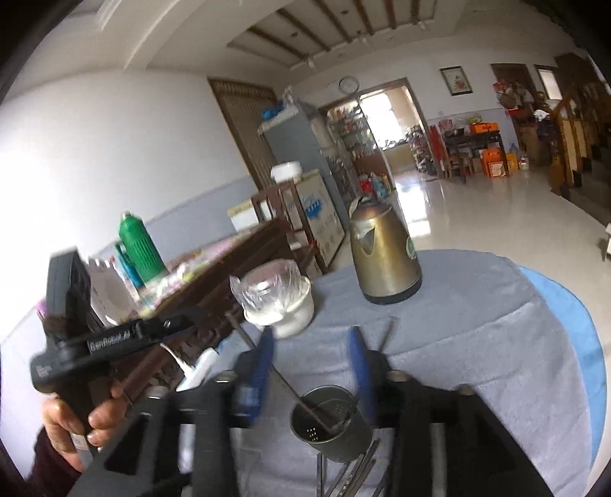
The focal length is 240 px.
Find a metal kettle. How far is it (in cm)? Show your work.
Location: (389, 273)
Endpoints: (370, 197), (396, 302)
Size in pixels = sqrt((396 - 370)^2 + (302 - 197)^2) = 108 px
True size: about 24.3 cm
Distance = focal length * true size / size in pixels = 240 * 24.3 / 108 = 54.0 cm
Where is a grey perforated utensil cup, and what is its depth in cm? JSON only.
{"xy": [329, 401], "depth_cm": 26.8}
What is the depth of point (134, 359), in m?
0.419
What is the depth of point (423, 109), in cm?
324.0
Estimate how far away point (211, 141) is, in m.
2.086
